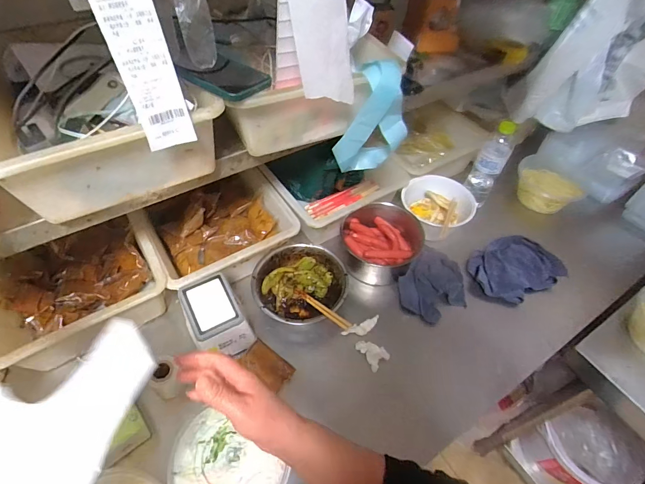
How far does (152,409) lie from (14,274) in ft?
1.163

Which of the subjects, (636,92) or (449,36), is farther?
(636,92)

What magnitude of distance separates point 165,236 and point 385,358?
0.521m

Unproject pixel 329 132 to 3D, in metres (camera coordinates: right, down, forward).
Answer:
(0.011, -0.182, 0.593)

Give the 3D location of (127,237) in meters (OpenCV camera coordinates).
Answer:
(-0.386, -0.009, 0.709)

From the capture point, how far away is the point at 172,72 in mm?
393

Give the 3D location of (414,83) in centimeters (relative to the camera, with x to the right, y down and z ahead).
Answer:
(17.3, -29.9, 67.5)

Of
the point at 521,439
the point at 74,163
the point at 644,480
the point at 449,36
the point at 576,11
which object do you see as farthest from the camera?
the point at 521,439

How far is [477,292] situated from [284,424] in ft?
1.800

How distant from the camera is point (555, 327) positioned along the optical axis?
72.7 cm

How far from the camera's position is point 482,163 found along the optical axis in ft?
2.675

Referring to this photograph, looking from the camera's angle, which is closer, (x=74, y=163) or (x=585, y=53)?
(x=74, y=163)

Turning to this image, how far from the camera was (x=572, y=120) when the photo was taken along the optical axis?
34.91 inches

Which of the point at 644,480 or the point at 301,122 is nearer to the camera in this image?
the point at 301,122

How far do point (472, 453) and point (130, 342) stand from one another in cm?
137.4

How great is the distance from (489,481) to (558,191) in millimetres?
1048

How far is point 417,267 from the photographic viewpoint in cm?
75.2

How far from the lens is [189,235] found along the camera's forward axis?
2.538 feet

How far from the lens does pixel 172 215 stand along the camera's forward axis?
0.790 metres

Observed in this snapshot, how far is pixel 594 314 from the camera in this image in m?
0.746

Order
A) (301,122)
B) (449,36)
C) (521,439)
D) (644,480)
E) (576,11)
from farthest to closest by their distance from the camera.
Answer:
(521,439) > (644,480) > (576,11) > (449,36) > (301,122)

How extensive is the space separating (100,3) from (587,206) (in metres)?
1.100

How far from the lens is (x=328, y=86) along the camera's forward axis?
0.468 meters
